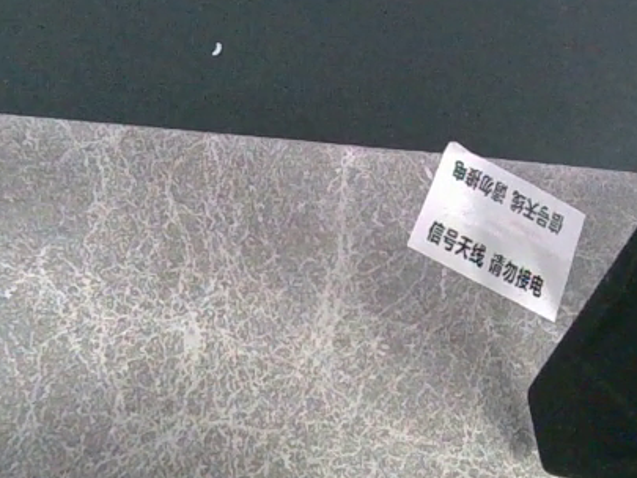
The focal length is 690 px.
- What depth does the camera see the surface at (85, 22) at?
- 13.6 centimetres.
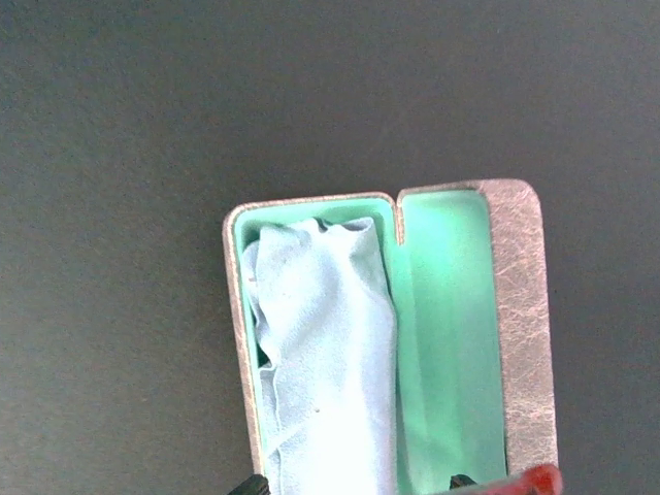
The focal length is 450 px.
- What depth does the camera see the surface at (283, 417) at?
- 16.2 centimetres.
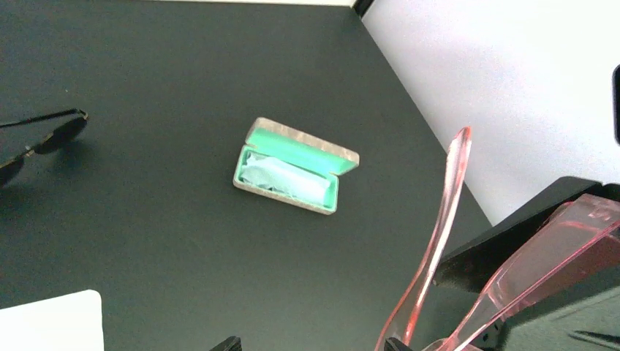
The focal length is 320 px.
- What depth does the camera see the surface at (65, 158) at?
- 37.6 centimetres.
